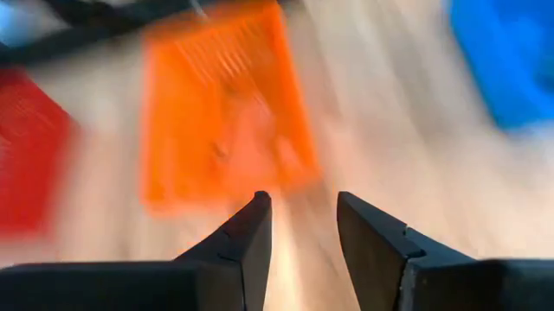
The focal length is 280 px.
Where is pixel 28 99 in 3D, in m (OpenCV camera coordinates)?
(-0.231, -0.051, 0.251)

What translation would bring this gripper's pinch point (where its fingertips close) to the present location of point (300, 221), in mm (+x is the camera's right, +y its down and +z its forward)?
(3, 29, 94)

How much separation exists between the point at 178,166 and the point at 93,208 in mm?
104

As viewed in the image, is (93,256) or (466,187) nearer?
(466,187)

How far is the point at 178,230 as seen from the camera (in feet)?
0.73

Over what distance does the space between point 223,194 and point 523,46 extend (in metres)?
0.26

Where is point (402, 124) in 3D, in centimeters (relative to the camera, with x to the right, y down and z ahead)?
(9.1, -2.4, 21.2)

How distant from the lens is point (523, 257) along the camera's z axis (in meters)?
0.17

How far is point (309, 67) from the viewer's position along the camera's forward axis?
252 millimetres

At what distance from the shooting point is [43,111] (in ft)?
0.87

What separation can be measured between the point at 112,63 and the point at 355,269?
1.153ft

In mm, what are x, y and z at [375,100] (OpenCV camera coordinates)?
(75, -45, 225)

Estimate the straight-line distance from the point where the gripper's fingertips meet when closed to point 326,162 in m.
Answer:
0.11

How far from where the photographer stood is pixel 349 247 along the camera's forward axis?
91 mm

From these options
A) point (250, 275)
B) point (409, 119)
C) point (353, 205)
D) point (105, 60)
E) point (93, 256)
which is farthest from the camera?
point (105, 60)

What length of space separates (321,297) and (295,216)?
56 millimetres

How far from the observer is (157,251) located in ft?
0.73

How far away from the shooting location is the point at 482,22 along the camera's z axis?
0.18m

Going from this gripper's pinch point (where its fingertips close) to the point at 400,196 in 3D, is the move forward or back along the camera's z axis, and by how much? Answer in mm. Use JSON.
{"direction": "forward", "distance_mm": 84}

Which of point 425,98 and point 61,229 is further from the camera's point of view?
point 61,229

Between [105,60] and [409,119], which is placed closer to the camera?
[409,119]

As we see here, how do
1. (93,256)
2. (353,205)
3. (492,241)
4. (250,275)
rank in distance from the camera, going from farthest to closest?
1. (93,256)
2. (492,241)
3. (353,205)
4. (250,275)

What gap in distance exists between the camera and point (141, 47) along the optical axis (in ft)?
1.04

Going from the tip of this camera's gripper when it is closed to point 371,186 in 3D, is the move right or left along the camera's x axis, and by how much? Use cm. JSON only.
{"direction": "right", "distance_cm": 5.4}

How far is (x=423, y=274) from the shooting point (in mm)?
53

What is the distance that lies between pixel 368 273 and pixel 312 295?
123mm

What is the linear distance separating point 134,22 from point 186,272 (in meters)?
0.36
